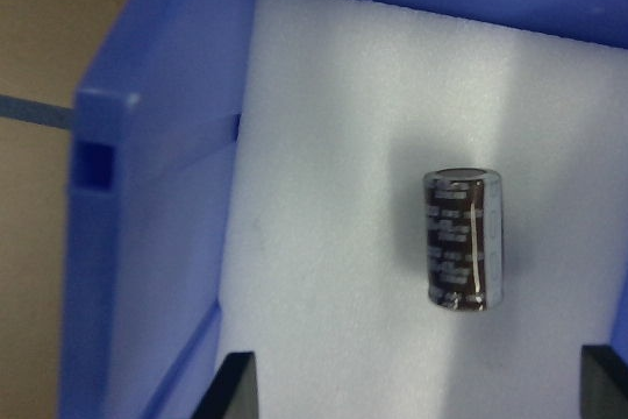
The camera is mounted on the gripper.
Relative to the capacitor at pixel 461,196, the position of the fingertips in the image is lower.
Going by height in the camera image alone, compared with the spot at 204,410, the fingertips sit higher.
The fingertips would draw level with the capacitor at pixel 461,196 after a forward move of 6 cm.
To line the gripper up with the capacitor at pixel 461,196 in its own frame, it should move 2 cm right and 4 cm up.
